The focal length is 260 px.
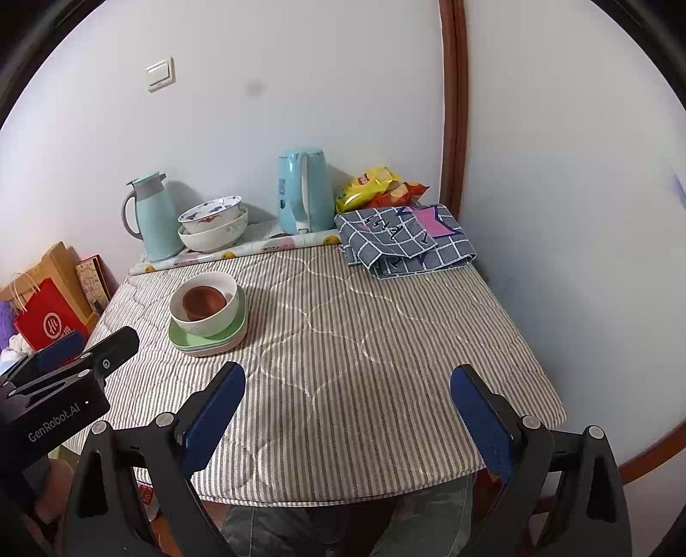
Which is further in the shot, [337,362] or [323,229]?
[323,229]

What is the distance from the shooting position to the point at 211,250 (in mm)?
574

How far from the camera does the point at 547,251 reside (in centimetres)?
41.2

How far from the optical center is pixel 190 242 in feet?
1.78

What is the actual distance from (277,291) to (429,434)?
1.179ft

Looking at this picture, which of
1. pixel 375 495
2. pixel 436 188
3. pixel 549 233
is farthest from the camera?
pixel 436 188

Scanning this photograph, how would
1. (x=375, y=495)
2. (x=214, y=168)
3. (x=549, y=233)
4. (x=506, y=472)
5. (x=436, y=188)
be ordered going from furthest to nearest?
(x=436, y=188) > (x=214, y=168) > (x=549, y=233) > (x=375, y=495) > (x=506, y=472)

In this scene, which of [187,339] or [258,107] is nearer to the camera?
[187,339]

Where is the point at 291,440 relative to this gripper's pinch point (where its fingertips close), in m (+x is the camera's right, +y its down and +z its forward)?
(-0.069, 0.141, 0.149)

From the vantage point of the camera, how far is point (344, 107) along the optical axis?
57.4 centimetres

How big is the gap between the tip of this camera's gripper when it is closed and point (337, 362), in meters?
0.24

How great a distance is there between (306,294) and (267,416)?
0.773 ft

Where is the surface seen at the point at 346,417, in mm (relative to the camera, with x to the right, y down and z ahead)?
(-2, 153, 301)

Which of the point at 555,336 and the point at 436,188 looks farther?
the point at 436,188

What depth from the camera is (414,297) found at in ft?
1.51

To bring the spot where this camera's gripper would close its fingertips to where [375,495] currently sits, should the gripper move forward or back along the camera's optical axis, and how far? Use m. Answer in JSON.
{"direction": "forward", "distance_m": 0.098}

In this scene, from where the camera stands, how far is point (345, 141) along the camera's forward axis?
0.63m

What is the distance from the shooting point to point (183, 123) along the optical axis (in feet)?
1.66

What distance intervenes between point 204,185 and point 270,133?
0.799 ft

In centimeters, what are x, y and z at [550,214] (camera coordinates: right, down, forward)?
(39.0, -15.2, 38.5)

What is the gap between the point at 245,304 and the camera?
40.9 centimetres

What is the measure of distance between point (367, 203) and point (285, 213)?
0.678ft

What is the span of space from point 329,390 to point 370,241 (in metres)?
0.28

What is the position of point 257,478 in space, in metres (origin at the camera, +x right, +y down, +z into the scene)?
(-0.106, 0.214, 0.237)

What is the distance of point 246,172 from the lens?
641mm

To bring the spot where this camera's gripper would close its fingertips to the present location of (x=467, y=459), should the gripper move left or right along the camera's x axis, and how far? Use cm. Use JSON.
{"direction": "right", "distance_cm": 14.1}

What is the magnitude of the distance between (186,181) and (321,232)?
448 millimetres
